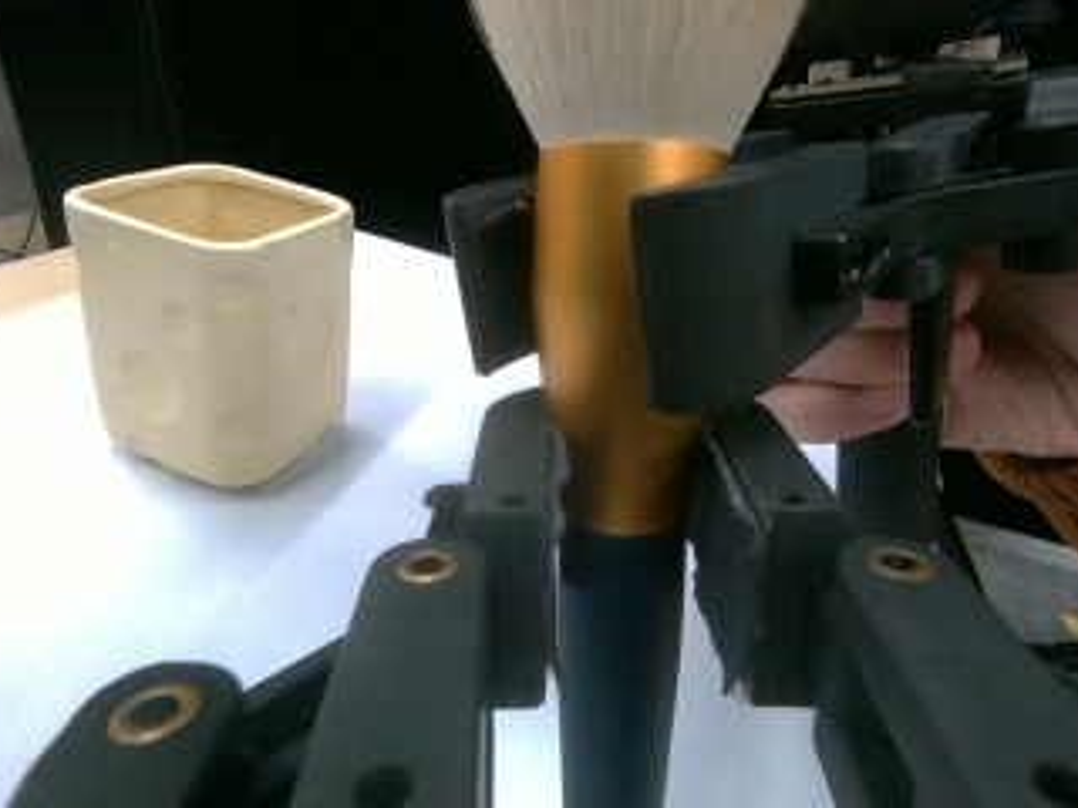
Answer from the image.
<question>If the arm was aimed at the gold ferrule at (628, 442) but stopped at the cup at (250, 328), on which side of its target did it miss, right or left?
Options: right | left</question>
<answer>left</answer>
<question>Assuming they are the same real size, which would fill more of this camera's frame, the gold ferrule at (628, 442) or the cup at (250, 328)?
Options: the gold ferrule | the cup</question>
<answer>the gold ferrule</answer>
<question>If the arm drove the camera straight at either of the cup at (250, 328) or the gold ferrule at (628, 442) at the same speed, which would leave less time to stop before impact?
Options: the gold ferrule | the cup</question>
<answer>the gold ferrule</answer>
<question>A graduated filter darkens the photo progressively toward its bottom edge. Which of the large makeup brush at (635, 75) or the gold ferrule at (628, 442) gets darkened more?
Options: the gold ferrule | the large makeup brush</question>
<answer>the gold ferrule</answer>
